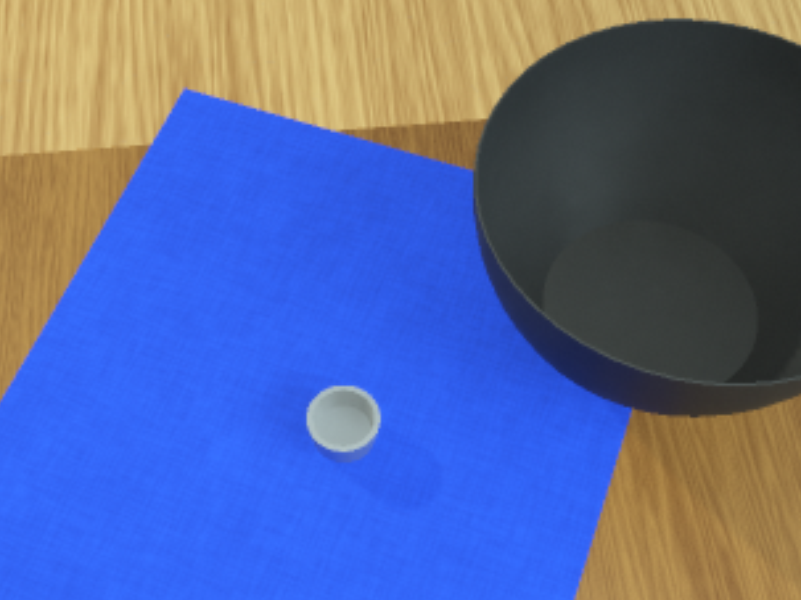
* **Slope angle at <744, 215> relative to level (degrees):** 54
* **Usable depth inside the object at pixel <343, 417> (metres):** 0.012
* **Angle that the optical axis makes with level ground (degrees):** 58
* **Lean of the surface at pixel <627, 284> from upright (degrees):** 90
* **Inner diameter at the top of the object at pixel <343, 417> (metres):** 0.027
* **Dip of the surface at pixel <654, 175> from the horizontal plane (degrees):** 55
